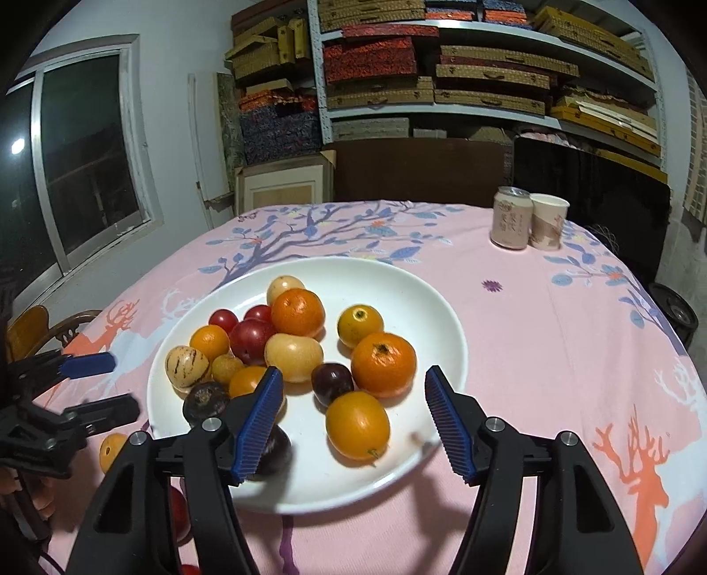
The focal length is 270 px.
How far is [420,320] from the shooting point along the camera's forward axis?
9.03 inches

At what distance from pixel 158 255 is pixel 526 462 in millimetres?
1540

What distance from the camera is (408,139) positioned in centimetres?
110.0

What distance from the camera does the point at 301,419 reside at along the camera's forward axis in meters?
0.173

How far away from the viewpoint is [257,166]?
1.369 metres

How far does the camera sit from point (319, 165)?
124.3 centimetres

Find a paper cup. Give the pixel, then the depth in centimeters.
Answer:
(548,222), 33.5 centimeters

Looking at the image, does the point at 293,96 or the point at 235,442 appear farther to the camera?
the point at 293,96

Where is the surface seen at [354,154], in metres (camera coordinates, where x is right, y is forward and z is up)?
(-0.006, 1.208, 0.728)

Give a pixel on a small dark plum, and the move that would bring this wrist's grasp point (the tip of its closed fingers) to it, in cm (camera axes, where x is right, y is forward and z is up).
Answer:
(332,384), offset (-1.6, 3.5, -1.5)

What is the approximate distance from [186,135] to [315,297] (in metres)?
1.522

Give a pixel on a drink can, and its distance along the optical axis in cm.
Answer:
[511, 217], 34.7 cm

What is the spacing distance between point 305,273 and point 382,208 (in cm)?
31.9

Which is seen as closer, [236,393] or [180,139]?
[236,393]

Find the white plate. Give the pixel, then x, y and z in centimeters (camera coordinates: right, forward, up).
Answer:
[398,283], at (4.1, 26.2, 1.7)

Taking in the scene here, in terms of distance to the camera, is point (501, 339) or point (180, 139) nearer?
point (501, 339)

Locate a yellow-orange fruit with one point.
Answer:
(357, 427)

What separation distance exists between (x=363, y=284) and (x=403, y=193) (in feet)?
3.570

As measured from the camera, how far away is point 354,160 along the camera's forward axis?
1220 millimetres

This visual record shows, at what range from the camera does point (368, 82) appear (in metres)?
0.979

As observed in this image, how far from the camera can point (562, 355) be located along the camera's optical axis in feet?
0.625

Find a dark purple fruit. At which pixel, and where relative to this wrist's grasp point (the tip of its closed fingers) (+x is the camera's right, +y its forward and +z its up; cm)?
[273, 451], offset (-4.7, 0.2, -4.8)

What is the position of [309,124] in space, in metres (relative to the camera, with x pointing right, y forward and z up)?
(-0.254, 1.263, 0.979)
